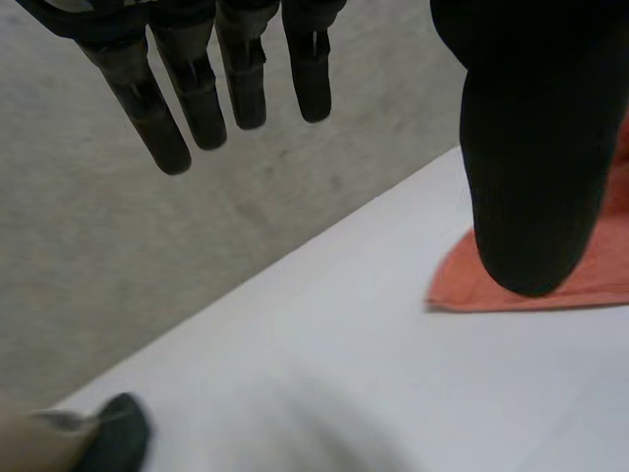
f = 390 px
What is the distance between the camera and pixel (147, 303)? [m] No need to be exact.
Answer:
0.62 m
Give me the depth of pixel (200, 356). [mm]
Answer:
492 mm
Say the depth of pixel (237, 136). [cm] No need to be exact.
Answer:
67 cm
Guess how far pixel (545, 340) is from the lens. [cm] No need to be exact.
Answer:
27 cm
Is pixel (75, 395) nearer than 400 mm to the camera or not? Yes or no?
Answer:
No
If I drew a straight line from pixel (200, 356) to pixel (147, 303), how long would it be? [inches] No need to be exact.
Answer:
7 in
